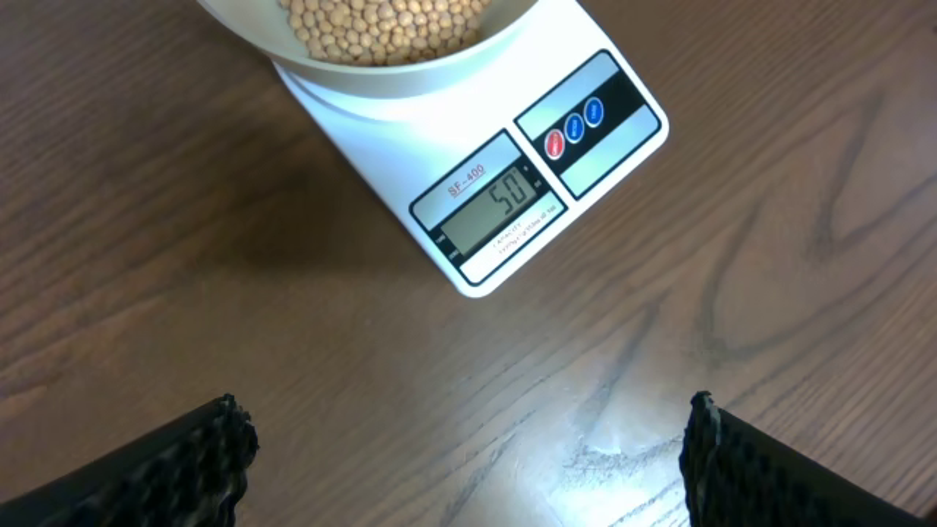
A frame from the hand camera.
| fingertip aim correction toward the scale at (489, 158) | 0.9 cm right and 1.1 cm up |
| left or right from the jaws to the display at (499, 202) | right |
